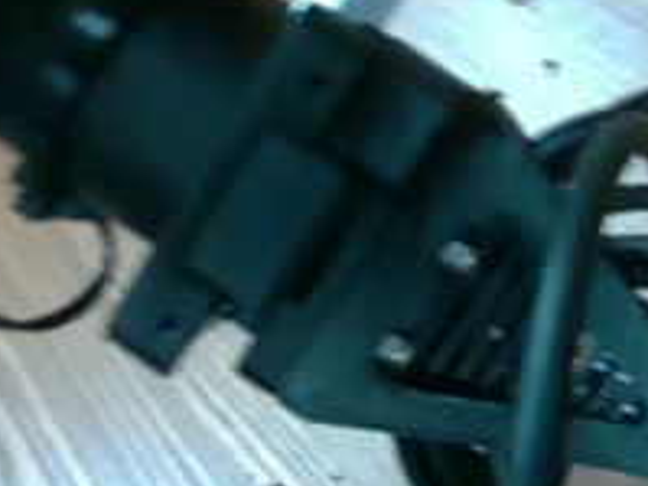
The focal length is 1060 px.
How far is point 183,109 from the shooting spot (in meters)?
0.187

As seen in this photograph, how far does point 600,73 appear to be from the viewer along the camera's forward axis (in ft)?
1.420

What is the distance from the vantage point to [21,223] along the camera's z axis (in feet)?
1.860

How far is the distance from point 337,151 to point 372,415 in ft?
0.177

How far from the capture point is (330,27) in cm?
16.1

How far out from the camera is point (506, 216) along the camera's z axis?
0.185 meters

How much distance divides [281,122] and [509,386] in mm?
72

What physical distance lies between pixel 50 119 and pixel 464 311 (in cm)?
8.2

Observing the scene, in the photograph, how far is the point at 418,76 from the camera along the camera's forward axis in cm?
16.6

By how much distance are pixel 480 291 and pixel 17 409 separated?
383 mm

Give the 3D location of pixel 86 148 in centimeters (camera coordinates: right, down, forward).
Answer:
(-4.2, -1.7, 19.5)

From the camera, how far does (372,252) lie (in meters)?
0.186

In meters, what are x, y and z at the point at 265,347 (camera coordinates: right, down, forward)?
(-0.010, 0.018, 0.192)

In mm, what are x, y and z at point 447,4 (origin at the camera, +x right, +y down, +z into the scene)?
(58, -111, 483)

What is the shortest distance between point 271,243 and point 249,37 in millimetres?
43

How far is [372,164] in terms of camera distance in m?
0.167

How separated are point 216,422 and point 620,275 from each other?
0.991 feet

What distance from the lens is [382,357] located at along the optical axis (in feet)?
0.634
